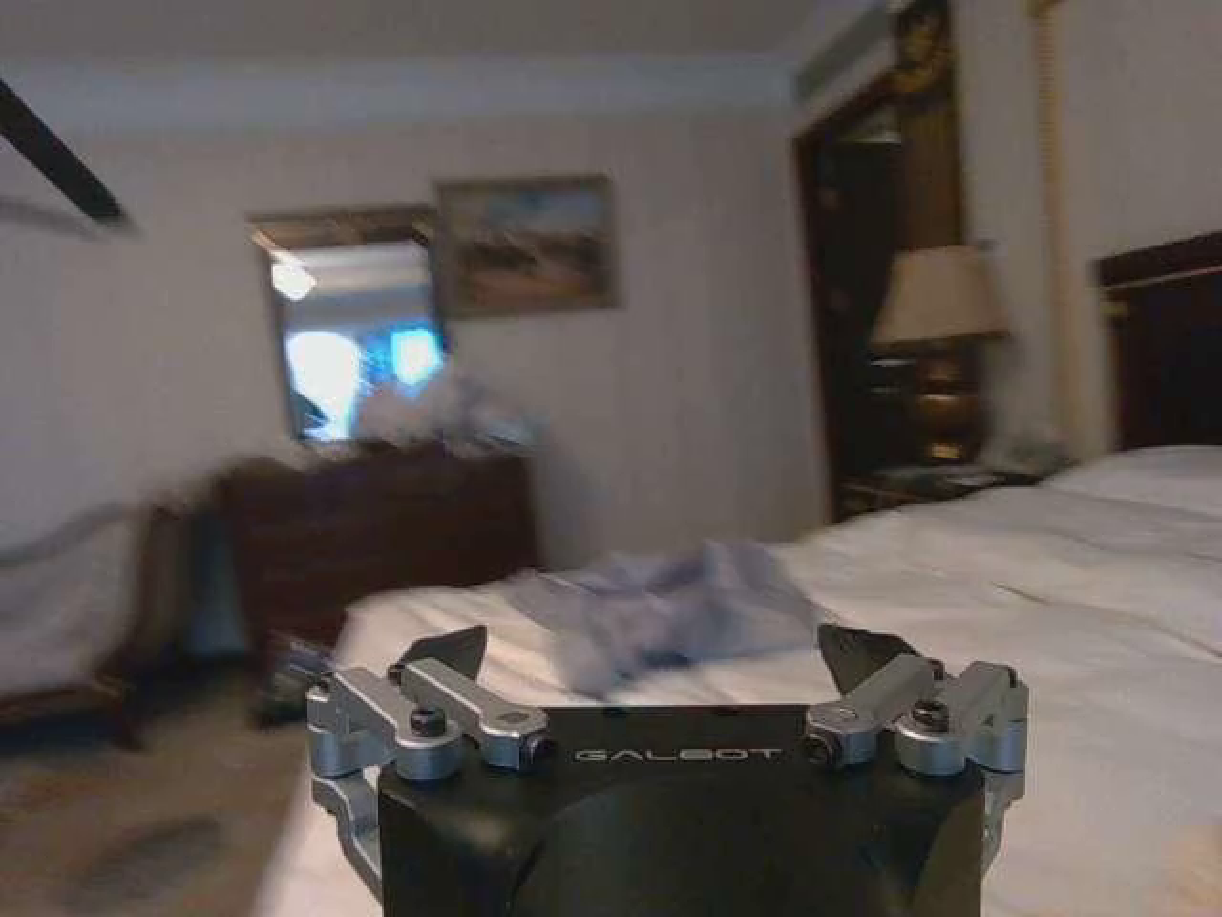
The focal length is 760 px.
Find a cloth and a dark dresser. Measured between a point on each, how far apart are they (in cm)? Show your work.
Cloth: at (631, 616), depth ≈ 108.6 cm
Dark dresser: at (333, 533), depth ≈ 287.5 cm
Offset in the image plane ≈ 110.1 cm
Depth offset = 287.5 - 108.6 = 178.9 cm
Distance = √(offset in the image plane² + depth offset²) = √(110.1² + 178.9²) = 210.1 cm
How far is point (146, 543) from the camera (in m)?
2.49
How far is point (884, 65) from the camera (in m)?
2.98
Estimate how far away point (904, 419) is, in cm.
357.1
